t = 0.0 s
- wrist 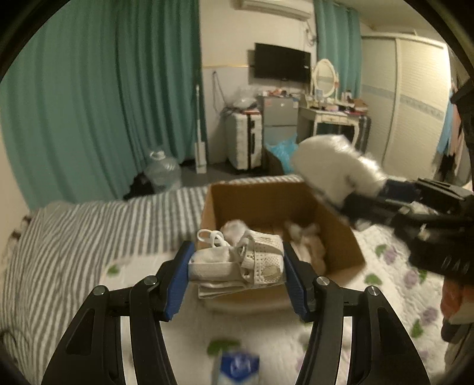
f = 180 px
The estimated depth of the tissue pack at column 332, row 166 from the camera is 10.7 centimeters.
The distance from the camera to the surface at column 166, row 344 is 19.1 centimeters.
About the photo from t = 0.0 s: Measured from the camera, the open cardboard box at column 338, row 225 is 24.8 centimeters away.
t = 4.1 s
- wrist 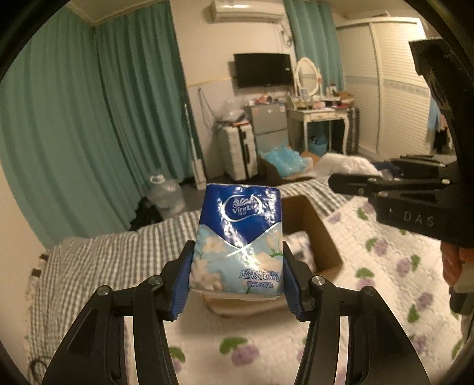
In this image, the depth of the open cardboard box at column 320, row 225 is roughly 28.6 centimeters.
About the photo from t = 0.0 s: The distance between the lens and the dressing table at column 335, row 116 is 167.3 centimeters.
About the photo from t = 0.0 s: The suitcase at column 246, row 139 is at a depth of 167.4 centimeters.
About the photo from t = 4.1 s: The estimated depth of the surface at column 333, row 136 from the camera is 222.1 centimeters.
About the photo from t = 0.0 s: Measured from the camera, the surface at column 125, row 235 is 34.0 centimeters away.
